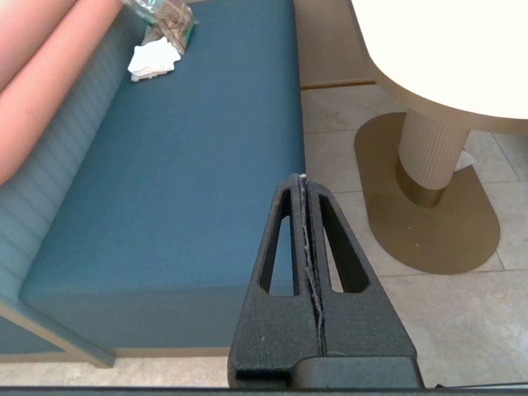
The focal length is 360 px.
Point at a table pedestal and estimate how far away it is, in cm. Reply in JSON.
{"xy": [434, 221], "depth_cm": 113.6}
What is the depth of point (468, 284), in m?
1.006
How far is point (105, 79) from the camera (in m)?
0.978
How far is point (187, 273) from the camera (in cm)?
61.1
